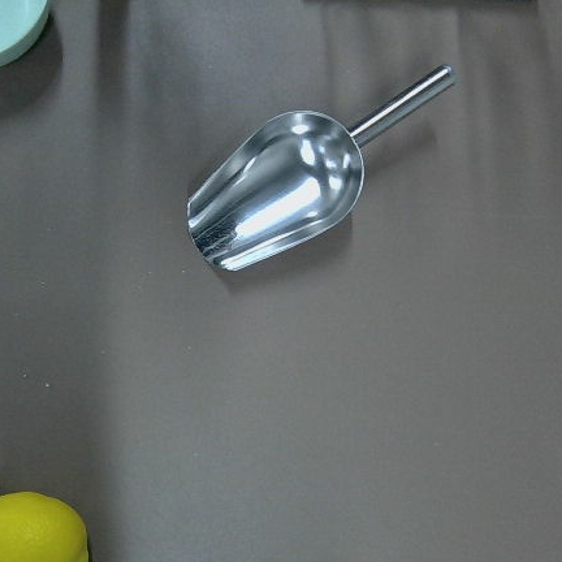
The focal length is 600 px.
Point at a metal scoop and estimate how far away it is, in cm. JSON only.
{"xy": [289, 185], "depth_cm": 48.1}
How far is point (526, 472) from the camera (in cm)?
49.2
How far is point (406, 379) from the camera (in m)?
0.495
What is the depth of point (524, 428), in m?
0.495
